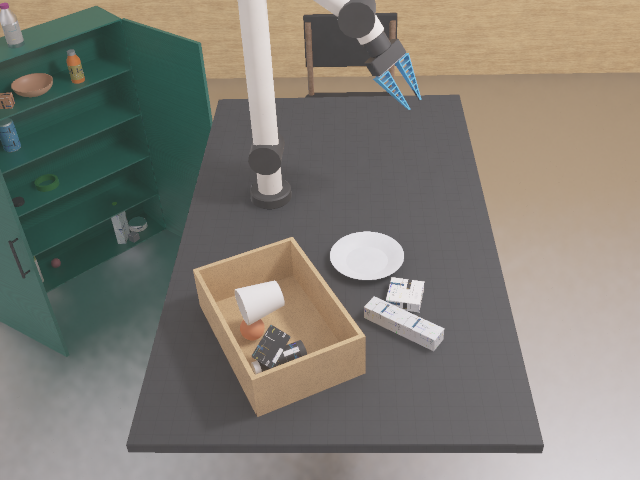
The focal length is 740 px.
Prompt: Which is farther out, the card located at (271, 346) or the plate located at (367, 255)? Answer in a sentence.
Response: Of the pair the card located at (271, 346) and the plate located at (367, 255), the one farther out is the plate.

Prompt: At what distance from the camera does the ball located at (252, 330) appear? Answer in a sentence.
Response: The camera is separated from the ball located at (252, 330) by 1.71m.

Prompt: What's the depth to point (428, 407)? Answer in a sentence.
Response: The estimated depth of point (428, 407) from the camera is 1.58m.

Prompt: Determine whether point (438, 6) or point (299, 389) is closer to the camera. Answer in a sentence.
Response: Comparing point (438, 6) with point (299, 389), the nearer to the camera is point (299, 389).

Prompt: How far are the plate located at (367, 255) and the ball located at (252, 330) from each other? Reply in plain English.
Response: Straight-line distance, the plate located at (367, 255) to the ball located at (252, 330): 0.41m.

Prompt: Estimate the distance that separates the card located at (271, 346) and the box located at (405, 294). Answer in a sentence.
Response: Going straight from the card located at (271, 346) to the box located at (405, 294) covers 0.37m.

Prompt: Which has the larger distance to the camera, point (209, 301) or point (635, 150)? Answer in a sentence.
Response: Of the two, point (209, 301) and point (635, 150), the farther is point (635, 150).

